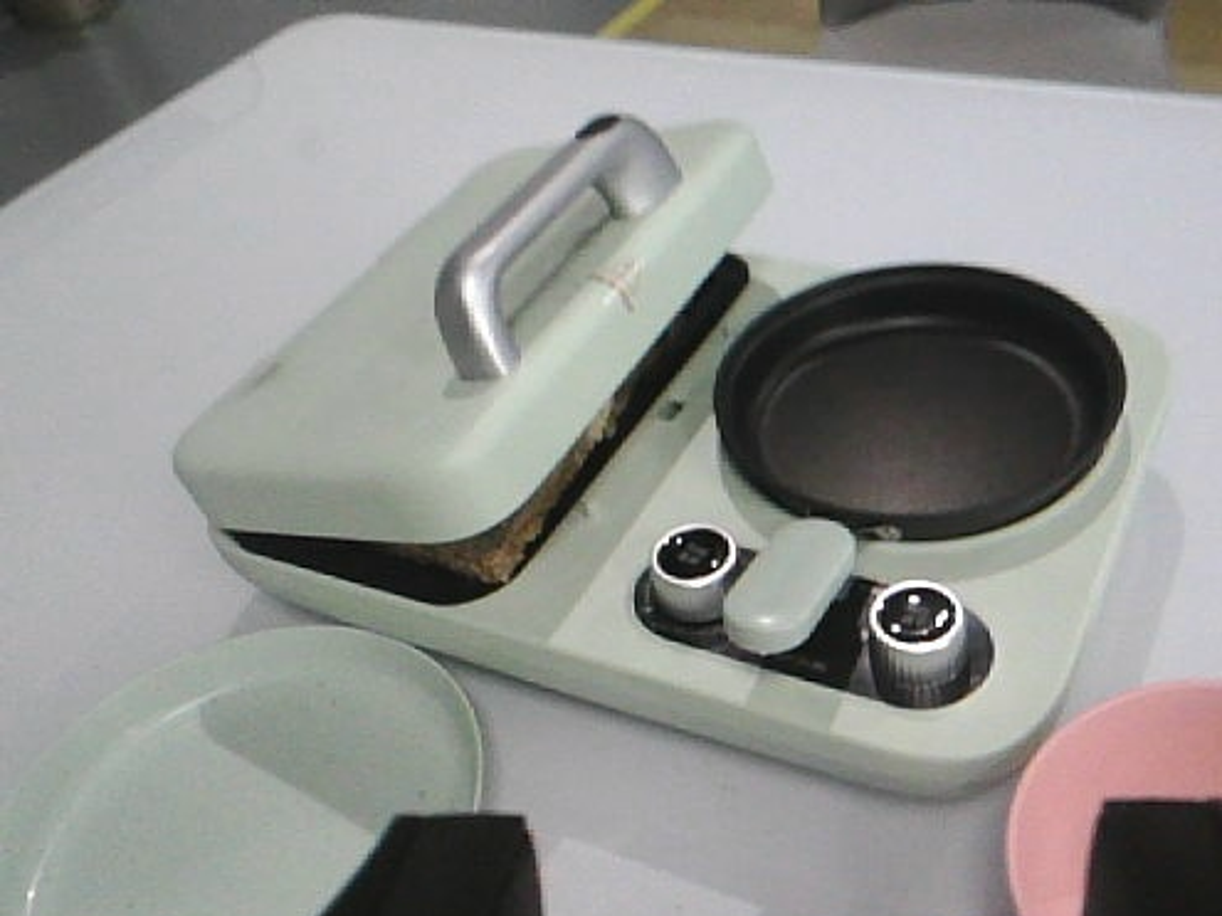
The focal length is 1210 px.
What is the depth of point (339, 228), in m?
0.777
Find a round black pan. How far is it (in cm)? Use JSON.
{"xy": [929, 401], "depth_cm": 51.2}
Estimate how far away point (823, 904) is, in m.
0.419
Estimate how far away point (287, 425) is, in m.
0.455
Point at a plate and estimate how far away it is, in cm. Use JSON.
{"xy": [206, 808], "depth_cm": 46.8}
